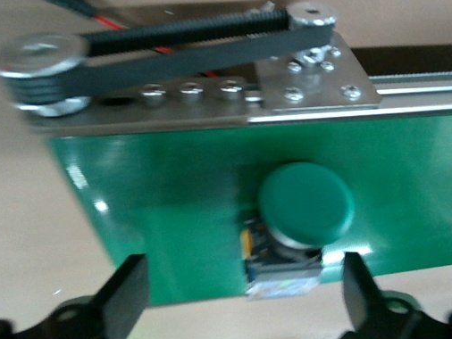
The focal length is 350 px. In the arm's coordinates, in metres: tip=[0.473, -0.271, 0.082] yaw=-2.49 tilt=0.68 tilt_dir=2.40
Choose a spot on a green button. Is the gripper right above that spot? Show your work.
Green button: pixel (305, 201)
Going straight down, the gripper lands at: (247, 262)
Gap right in the picture ≈ 0.029 m
Gap up in the picture ≈ 0.031 m
Picture right, in the arm's axes = (cos(yaw), sin(yaw)) = (cos(-2.49), sin(-2.49)) = (-0.795, -0.606)
Picture up, in the arm's axes = (-sin(yaw), cos(yaw)) = (0.606, -0.795)
Move = gap right × picture right + gap up × picture up = 0.029 × (-0.795, -0.606) + 0.031 × (0.606, -0.795) = (-0.004, -0.042) m
Target = tip + move = (0.473, -0.271) + (-0.004, -0.042) = (0.469, -0.313) m
Length of the move = √((-0.004)² + (-0.042)²) = 0.042 m
Lined up (within 0.02 m)? 0.042 ≥ 0.02, so no
